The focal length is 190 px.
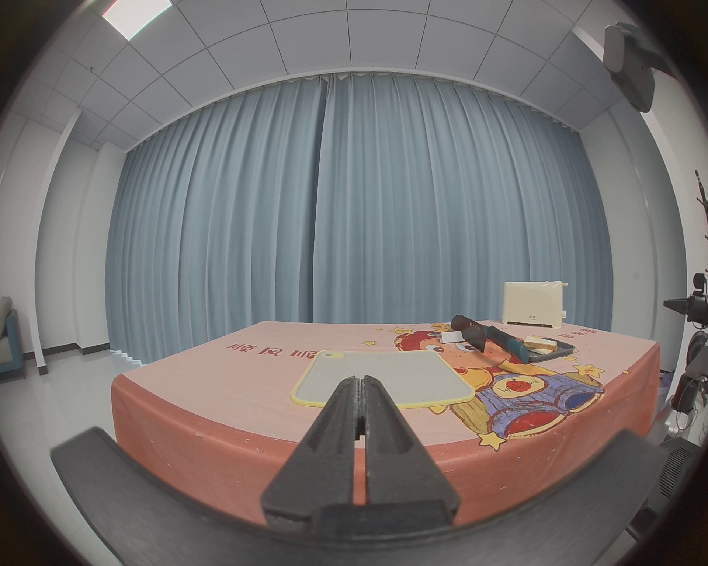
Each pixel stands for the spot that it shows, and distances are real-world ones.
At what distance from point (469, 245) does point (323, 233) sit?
976 millimetres

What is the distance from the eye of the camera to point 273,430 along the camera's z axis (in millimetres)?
163

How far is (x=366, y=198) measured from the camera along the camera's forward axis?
120.4 cm

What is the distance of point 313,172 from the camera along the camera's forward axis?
1202 millimetres

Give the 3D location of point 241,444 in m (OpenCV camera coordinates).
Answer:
(-0.107, 0.154, 0.134)

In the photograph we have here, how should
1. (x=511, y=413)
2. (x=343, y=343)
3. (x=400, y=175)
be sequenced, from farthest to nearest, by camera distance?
(x=400, y=175) → (x=343, y=343) → (x=511, y=413)

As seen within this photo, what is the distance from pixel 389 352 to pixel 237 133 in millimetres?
2041

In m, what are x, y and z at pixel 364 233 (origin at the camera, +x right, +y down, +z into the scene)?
(0.070, -0.329, 1.222)

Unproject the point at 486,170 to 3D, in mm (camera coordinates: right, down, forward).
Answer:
(1011, -862, 1135)

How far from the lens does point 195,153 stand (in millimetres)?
1244

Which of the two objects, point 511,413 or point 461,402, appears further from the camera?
point 461,402

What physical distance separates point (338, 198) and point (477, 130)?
1.31 m

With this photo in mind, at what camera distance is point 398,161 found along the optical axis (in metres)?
1.19

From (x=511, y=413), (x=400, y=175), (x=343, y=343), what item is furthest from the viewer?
(x=400, y=175)

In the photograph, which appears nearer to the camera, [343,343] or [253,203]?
[343,343]

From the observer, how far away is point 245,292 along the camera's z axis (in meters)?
1.24

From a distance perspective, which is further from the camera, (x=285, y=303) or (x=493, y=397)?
(x=285, y=303)

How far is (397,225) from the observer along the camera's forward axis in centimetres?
118.8

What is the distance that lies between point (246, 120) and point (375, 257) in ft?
5.51

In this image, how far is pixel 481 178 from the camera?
1138 mm

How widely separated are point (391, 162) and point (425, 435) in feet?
4.79

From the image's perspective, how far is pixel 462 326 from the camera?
17.55 inches

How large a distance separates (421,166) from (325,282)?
1050 millimetres
